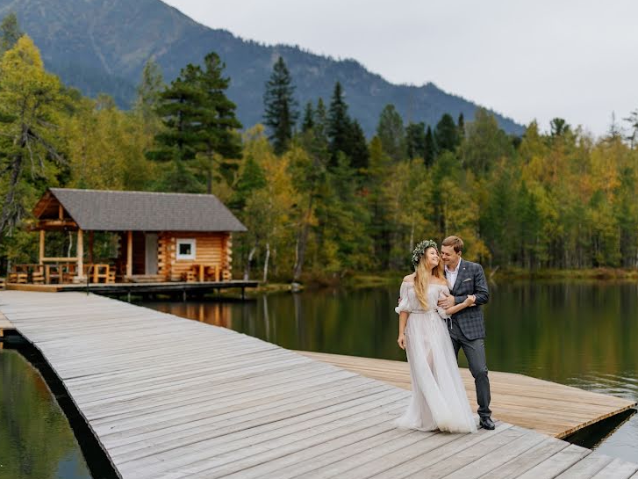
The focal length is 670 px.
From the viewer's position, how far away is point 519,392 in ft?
30.9

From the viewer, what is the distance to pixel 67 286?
2517 centimetres

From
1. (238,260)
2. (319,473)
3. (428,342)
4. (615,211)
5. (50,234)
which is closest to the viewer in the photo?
(319,473)

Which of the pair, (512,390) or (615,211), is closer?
(512,390)

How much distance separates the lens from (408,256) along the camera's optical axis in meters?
48.4

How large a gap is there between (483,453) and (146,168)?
39871 millimetres

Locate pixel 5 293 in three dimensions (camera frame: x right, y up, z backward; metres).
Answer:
(-10.93, -1.90, -23.42)

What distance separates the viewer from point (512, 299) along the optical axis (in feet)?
106

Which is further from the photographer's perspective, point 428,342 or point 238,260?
point 238,260

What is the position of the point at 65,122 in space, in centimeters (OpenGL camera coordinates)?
(-1471, 677, -3881)

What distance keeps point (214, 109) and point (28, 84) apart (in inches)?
493

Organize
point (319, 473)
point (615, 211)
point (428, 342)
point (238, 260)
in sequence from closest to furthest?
point (319, 473)
point (428, 342)
point (238, 260)
point (615, 211)

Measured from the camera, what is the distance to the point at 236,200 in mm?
40044

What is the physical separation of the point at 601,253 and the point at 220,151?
33.5 metres

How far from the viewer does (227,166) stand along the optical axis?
1662 inches

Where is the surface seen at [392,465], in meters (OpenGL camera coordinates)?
(0.57, -1.76, -5.20)

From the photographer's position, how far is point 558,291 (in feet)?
126

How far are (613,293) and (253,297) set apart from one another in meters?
19.8

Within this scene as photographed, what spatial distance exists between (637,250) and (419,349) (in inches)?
2184

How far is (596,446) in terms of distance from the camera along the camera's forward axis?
8101 millimetres

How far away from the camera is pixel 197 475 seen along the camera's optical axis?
5.10 metres

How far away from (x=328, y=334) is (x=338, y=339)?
1109 millimetres

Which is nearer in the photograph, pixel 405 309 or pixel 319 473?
pixel 319 473
